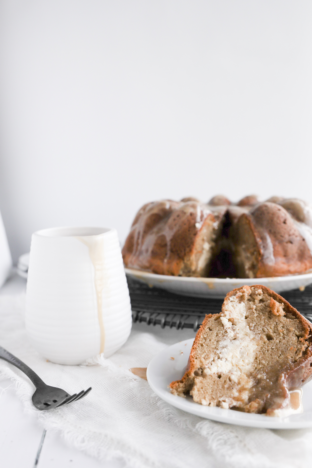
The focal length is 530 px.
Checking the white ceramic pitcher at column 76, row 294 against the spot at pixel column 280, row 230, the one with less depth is the white ceramic pitcher at column 76, row 294.
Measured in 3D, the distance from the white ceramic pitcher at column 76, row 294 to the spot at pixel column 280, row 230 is 24.9 centimeters.
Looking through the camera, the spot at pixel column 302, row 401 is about 35.9 centimeters away.
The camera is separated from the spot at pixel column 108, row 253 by 43.3 centimeters.
